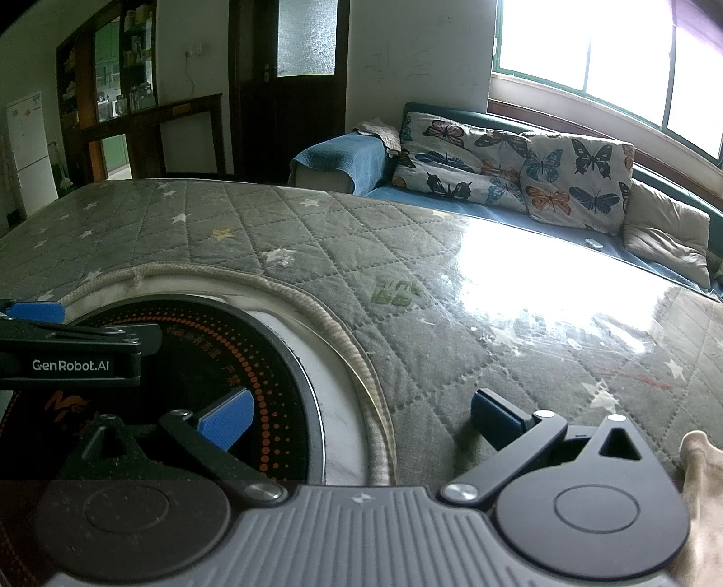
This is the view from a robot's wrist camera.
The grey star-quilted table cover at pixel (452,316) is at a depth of 20.1 cm.
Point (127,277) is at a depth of 22.6 cm.
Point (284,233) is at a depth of 27.9 cm.
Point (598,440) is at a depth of 6.4 cm.
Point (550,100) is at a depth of 147.6 cm.
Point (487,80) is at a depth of 128.5 cm.
